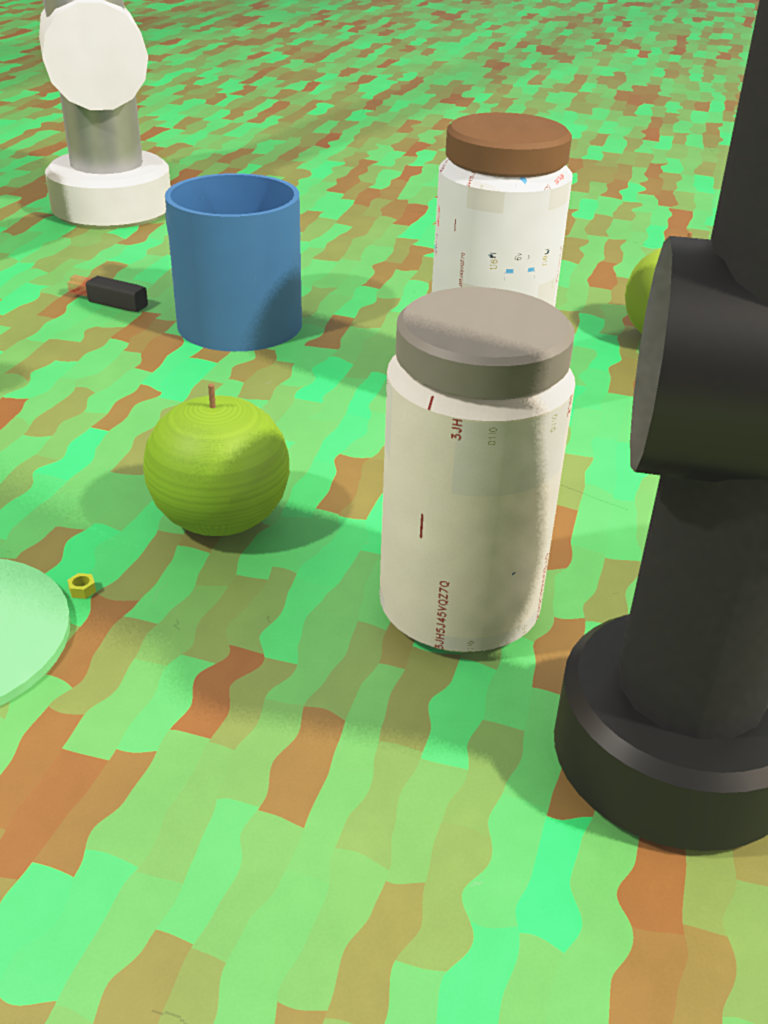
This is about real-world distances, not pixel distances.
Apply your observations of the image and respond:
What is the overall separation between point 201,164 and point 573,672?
0.686 meters

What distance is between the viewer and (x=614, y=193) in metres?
0.846

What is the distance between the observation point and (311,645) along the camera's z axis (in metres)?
0.388

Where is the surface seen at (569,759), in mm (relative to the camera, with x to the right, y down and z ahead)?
(60, 80, 329)

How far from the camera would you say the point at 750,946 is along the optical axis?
0.291 meters

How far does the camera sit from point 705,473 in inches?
10.14

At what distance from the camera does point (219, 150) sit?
2.999 feet

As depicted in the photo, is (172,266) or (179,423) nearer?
(179,423)

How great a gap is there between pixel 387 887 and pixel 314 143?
78.5cm

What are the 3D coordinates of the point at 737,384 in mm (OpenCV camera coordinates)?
(82, -30, 236)

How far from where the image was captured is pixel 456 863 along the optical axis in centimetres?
31.0

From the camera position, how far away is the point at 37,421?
518mm

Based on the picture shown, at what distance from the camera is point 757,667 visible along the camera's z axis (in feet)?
0.959

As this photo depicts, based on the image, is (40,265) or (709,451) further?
(40,265)

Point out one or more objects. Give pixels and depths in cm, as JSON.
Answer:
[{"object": "mug", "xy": [235, 260], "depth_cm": 55.7}, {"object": "nut", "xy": [83, 582], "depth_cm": 41.2}]

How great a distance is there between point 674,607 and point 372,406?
0.916ft

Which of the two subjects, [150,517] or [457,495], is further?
[150,517]

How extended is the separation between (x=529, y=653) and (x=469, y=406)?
0.112 m
